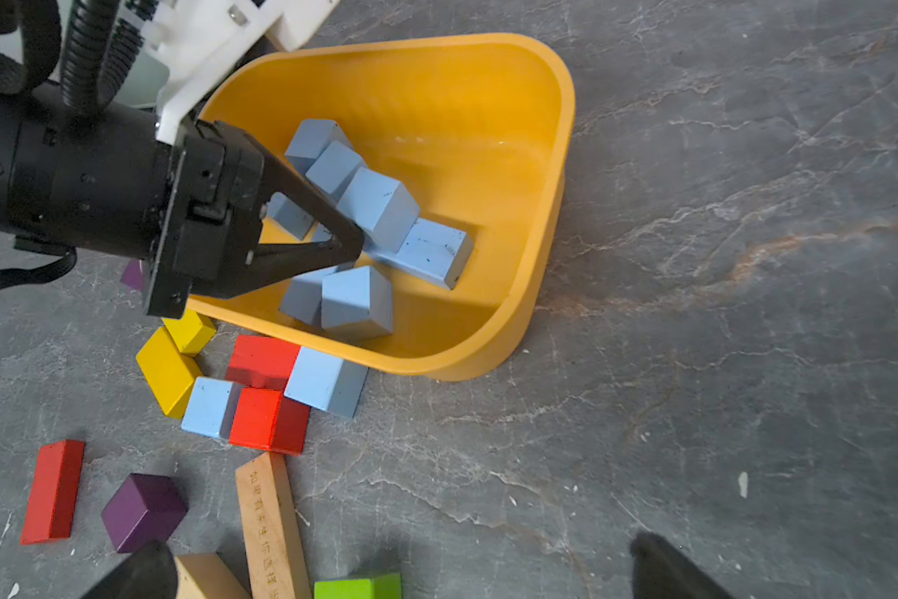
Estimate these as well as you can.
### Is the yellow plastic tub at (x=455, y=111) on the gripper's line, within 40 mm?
no

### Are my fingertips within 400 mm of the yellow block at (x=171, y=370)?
yes

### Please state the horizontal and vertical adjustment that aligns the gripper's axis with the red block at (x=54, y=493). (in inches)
9.3 in left, 6.6 in down

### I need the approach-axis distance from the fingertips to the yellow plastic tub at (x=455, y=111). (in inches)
9.2 in

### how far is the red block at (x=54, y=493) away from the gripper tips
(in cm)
33.3 cm

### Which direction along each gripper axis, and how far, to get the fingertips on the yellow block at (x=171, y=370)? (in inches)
6.2 in left, 3.9 in down, 7.7 in forward

